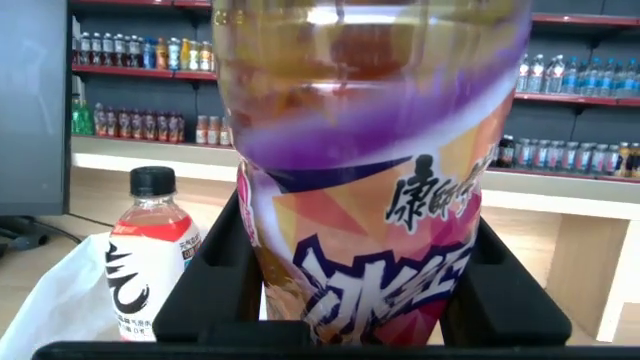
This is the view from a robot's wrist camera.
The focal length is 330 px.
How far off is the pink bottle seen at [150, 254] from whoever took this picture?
21.6 cm

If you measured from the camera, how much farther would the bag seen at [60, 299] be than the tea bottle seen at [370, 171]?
19.9 cm

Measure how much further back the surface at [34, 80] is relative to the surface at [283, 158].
34.5 cm

